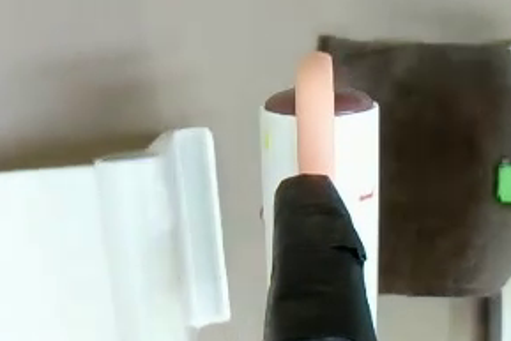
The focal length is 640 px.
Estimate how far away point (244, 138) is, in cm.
36.2
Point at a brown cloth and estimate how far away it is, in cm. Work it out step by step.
Pixel: (455, 119)
Edges: (422, 45), (448, 295)
Apparent size = sqrt((448 - 422)**2 + (295 - 45)**2) = 251 px
True size ~ 16.2 cm
Depth = focal length * true size / apparent size = 640 * 16.2 / 251 = 41.3 cm
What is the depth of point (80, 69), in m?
0.291
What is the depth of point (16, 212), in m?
0.241
